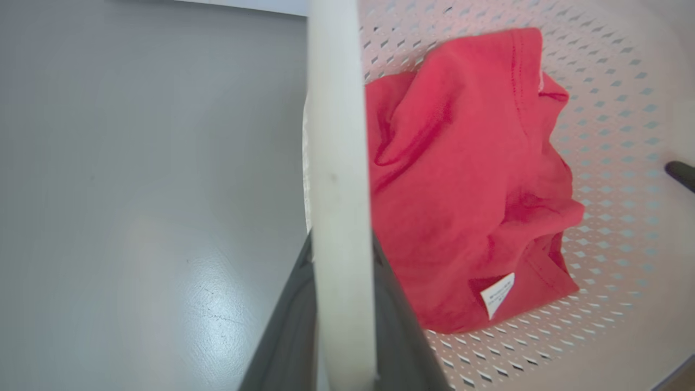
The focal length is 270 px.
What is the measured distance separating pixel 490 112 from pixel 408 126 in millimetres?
52

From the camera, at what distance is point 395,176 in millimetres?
158

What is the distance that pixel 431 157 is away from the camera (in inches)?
5.95

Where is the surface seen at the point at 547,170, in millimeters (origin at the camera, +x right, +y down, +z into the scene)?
(150, -13, 192)

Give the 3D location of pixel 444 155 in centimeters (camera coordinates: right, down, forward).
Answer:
(5.7, -1.9, 15.0)

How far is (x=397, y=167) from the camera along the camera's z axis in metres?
0.157

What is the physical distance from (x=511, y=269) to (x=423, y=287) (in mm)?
66

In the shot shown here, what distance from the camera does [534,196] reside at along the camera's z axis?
18.5 cm

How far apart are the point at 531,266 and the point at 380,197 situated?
12.5cm

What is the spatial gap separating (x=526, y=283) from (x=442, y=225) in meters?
0.089

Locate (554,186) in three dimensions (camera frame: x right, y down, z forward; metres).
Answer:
(0.156, -0.001, 0.192)

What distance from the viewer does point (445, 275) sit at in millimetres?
157

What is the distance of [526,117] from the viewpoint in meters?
0.171

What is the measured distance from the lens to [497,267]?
16.9 centimetres

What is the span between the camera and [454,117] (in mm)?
150

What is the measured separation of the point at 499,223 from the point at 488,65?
99 millimetres

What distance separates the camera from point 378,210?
0.155 metres

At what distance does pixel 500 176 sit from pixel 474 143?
28 mm
